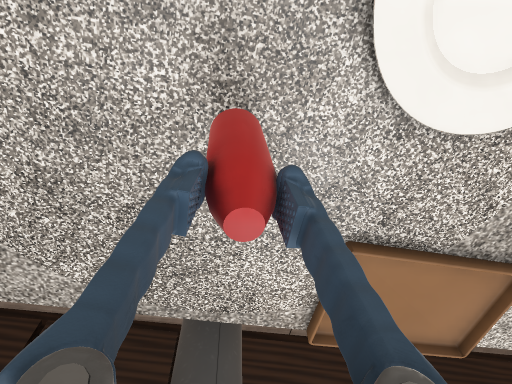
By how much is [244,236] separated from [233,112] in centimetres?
12.1

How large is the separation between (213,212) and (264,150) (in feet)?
0.177

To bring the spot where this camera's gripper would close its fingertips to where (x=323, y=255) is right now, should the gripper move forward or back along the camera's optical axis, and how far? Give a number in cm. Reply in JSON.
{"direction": "back", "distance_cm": 5.3}

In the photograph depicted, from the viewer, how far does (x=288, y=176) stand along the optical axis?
16.4 cm

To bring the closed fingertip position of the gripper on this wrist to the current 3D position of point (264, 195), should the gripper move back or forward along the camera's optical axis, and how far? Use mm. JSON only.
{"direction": "back", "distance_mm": 26}

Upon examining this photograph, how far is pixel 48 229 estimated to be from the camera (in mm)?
355

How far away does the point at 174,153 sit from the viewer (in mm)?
316

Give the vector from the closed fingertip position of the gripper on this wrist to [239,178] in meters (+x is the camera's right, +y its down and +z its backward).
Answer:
(0.001, -0.002, 0.026)

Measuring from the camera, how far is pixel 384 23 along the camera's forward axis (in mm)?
250

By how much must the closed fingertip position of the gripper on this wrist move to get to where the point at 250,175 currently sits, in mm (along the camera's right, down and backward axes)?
(6, -4, 23)

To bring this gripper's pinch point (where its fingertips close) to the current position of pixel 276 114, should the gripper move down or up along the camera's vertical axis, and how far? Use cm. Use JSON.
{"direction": "up", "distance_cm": 7.2}

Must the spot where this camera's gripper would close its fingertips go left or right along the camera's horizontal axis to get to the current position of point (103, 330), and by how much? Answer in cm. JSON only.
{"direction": "left", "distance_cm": 2.9}

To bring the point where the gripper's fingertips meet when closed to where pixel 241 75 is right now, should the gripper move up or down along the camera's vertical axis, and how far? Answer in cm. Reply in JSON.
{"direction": "up", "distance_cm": 10.3}

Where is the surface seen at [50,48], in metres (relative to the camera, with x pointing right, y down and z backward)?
(-0.177, -0.124, -0.263)

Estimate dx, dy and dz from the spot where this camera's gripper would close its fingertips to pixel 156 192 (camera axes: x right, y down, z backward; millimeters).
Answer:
(-34, 5, 43)

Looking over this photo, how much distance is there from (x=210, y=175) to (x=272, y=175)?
34 millimetres

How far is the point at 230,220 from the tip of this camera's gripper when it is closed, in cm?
3.8

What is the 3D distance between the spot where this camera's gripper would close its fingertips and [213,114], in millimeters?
144

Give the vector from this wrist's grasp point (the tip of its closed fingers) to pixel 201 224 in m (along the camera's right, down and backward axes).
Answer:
(-0.055, 0.043, -0.185)

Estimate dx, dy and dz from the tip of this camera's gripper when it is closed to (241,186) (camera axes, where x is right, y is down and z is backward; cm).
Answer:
(0.2, 0.2, 2.9)
